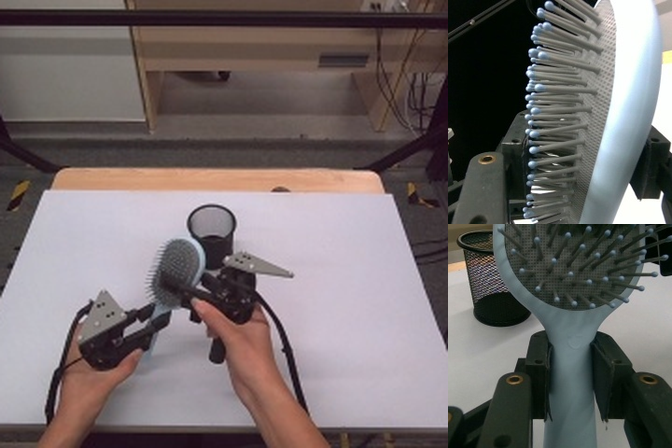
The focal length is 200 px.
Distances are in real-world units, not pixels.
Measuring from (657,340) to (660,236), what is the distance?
168 mm

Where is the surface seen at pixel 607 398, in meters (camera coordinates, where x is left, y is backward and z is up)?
(-0.018, -0.079, -0.024)

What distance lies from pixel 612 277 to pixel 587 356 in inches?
1.43

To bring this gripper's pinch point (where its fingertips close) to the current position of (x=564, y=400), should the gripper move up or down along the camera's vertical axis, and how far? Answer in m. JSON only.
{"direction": "down", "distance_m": 0.020}

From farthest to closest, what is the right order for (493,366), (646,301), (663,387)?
(646,301)
(493,366)
(663,387)

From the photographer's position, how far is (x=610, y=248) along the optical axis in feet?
0.283

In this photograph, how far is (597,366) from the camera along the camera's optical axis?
8.9 centimetres

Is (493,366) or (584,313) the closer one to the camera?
(584,313)

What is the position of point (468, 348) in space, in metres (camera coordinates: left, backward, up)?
(0.106, -0.227, -0.014)

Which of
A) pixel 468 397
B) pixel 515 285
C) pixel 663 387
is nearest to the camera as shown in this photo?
pixel 663 387

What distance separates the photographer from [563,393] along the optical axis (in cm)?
8.8

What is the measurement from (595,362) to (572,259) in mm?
45

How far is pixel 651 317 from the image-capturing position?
0.319m

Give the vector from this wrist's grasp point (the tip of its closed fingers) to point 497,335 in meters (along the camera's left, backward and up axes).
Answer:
(0.081, -0.135, 0.008)

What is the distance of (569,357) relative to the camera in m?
0.091

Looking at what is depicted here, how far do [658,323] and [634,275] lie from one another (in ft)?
0.796

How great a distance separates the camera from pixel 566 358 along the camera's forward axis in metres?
0.091

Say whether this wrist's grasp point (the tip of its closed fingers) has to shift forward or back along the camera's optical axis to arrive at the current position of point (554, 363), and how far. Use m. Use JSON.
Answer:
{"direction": "back", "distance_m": 0.022}

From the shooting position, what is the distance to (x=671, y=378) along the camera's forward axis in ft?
0.729

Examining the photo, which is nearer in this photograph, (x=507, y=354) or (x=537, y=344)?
(x=537, y=344)

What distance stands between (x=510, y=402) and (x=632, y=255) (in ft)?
0.243

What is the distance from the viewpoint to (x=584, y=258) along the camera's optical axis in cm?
8.7

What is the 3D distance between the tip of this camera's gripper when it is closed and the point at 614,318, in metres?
0.208

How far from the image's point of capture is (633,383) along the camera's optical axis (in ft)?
0.233

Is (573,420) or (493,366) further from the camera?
(493,366)

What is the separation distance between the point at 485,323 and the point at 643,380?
23.2cm

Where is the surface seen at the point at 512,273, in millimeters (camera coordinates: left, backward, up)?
(21, -87, 27)
